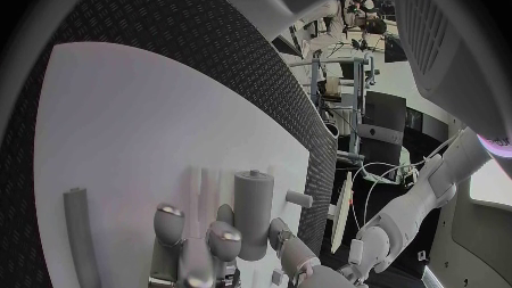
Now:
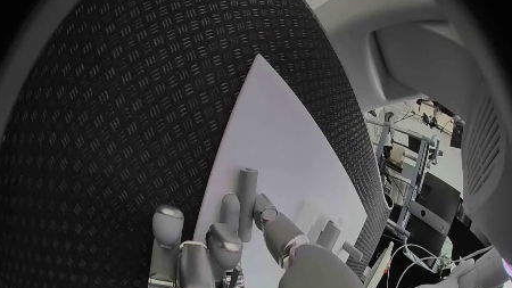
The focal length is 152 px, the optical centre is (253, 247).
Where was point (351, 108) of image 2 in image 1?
[238, 28]
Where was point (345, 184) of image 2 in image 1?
[261, 123]
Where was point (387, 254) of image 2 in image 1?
[347, 185]
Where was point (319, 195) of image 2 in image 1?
[218, 150]
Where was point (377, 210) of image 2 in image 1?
[323, 147]
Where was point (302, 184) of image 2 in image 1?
[179, 149]
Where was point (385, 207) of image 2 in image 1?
[332, 141]
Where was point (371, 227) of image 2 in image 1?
[321, 166]
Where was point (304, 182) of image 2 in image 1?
[182, 145]
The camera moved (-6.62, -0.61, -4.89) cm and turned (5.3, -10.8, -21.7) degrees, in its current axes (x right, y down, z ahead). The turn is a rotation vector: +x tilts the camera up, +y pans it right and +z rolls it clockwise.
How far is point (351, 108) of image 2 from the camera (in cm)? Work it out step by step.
Same point in image 1: (238, 28)
Lens distortion: too large to triangulate
Estimated depth: about 15.2 cm
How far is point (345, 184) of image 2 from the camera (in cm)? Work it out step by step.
Same point in image 1: (261, 123)
Lens distortion: too large to triangulate
Estimated depth: about 20.8 cm
